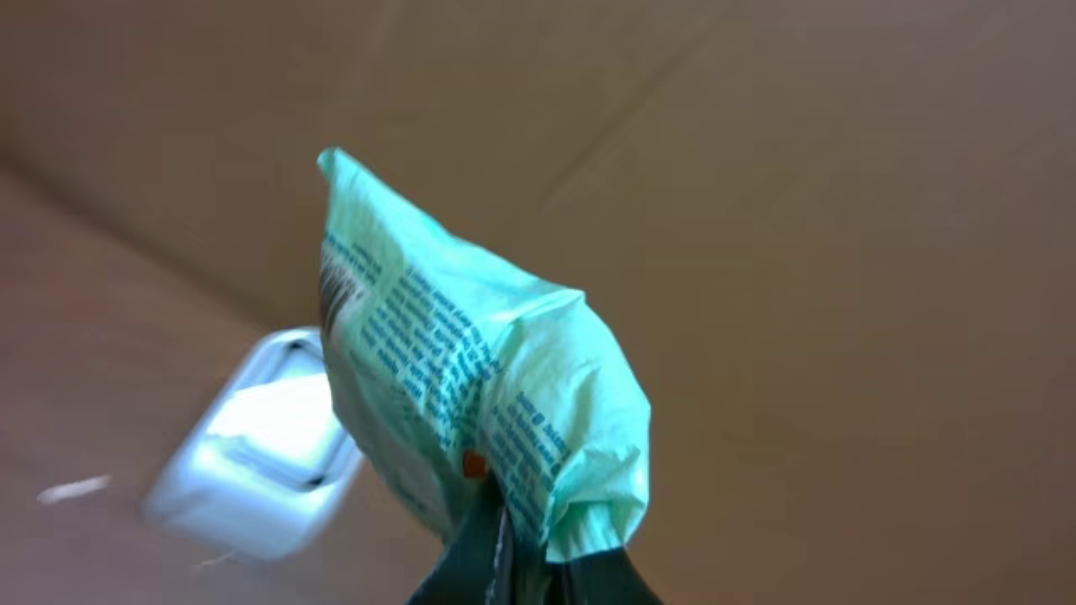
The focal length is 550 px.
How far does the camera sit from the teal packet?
9.1 cm
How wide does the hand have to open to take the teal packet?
4.9 cm
